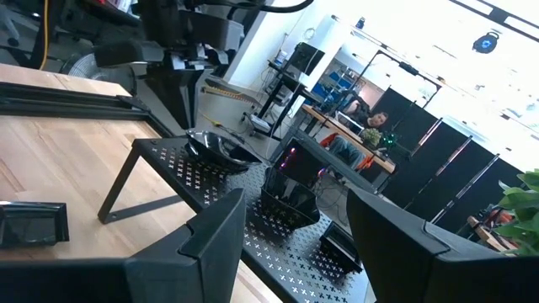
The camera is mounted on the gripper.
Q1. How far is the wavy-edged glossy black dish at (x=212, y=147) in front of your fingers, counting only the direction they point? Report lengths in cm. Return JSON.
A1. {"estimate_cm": 26.2}

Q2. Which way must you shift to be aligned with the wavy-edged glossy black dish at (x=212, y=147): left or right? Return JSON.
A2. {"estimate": "left"}

